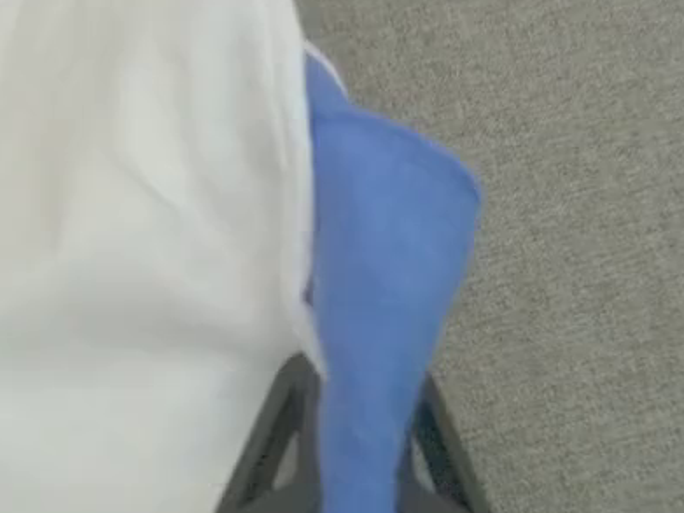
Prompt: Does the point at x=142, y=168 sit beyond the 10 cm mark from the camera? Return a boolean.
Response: true

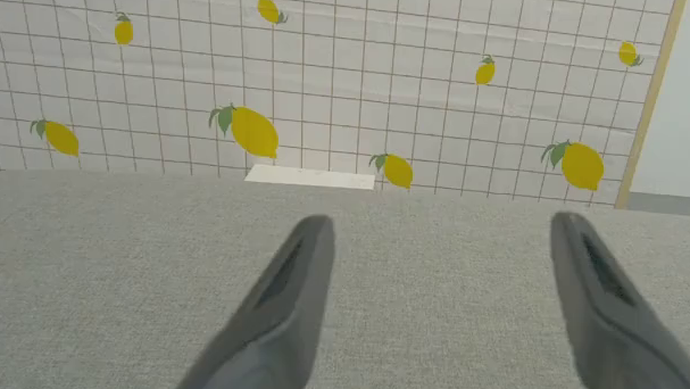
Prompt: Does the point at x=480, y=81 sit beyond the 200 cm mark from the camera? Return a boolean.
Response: false

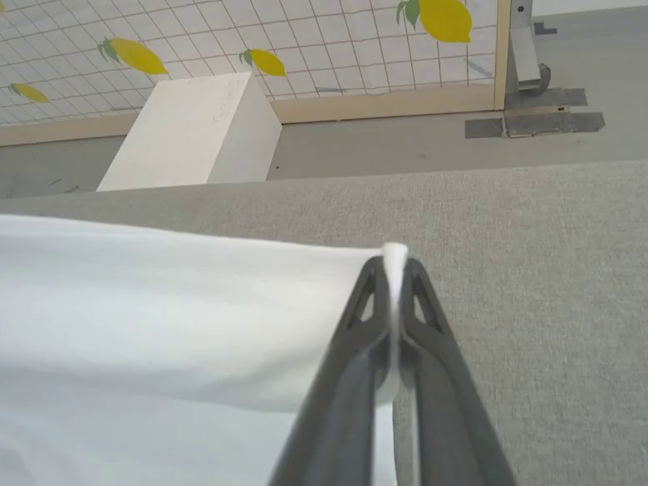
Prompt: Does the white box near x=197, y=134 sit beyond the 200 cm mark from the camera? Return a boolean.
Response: false

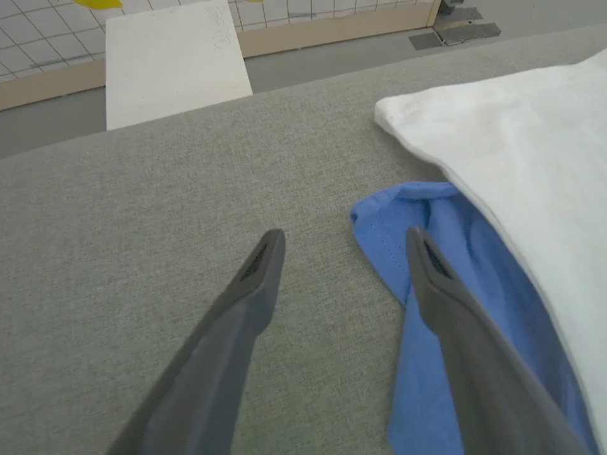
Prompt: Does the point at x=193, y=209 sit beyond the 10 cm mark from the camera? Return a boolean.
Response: true

